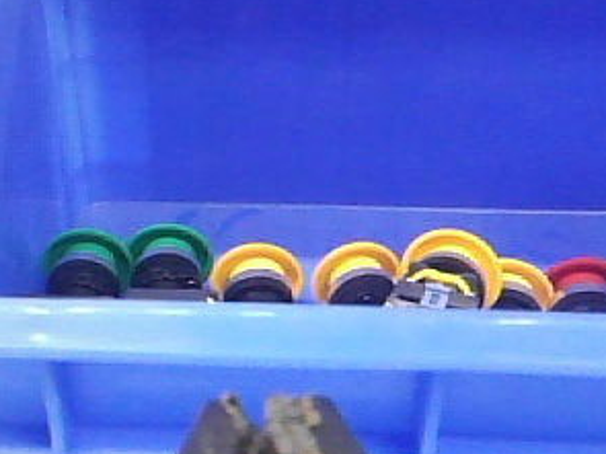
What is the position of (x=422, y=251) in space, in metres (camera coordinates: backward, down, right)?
(-0.387, 0.009, 0.045)

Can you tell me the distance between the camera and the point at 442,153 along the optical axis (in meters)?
0.480

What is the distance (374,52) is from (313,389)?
0.996 ft

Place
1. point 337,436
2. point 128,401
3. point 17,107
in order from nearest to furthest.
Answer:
point 337,436 → point 128,401 → point 17,107

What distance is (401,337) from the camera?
0.163m

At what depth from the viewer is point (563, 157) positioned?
1.585 ft

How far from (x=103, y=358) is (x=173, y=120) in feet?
1.043

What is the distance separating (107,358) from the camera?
0.160 metres

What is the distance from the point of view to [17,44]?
0.387m

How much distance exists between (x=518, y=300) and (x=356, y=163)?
4.70 inches

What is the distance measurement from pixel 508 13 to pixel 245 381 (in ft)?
1.037

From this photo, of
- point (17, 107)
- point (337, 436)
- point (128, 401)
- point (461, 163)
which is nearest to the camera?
point (337, 436)

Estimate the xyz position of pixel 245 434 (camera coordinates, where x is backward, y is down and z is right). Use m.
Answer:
(-0.106, 0.022, -0.006)

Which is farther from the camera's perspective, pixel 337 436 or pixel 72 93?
pixel 72 93

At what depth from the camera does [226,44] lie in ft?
1.477

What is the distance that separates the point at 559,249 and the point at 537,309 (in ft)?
0.272

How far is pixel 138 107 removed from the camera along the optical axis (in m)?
0.464

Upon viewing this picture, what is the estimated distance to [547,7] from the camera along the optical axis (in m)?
0.444

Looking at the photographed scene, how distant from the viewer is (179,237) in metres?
0.419

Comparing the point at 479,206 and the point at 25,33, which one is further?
the point at 479,206

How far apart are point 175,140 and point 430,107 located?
0.119 m

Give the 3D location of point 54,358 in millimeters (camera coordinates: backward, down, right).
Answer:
(-159, 21, -40)
